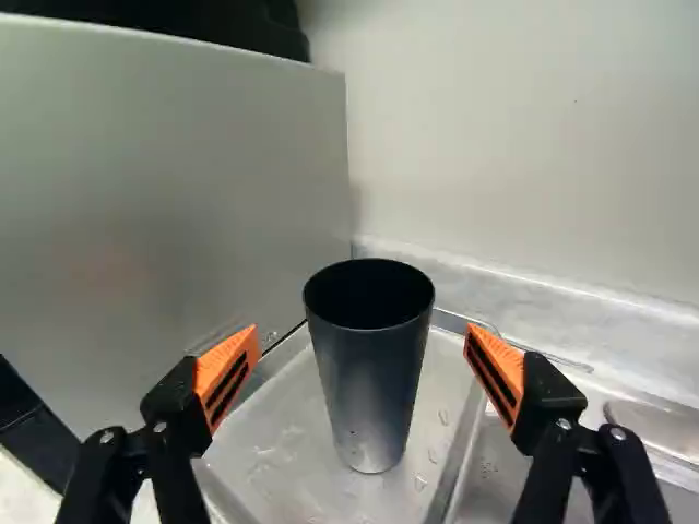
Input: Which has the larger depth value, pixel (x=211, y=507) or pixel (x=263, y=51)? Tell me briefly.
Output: That's pixel (x=263, y=51).
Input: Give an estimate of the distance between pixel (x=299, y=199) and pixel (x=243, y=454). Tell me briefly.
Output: roughly 26.4 centimeters
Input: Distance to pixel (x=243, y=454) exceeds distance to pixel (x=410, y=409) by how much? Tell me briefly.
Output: Pixel (x=243, y=454) is farther by 4.9 centimeters.
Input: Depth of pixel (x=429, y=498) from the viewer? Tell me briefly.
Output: About 20.9 centimeters.
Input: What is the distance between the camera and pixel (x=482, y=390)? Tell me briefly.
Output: Depth: 28.4 centimeters.
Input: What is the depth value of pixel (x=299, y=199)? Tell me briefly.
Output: Roughly 28.7 centimeters from the viewpoint.
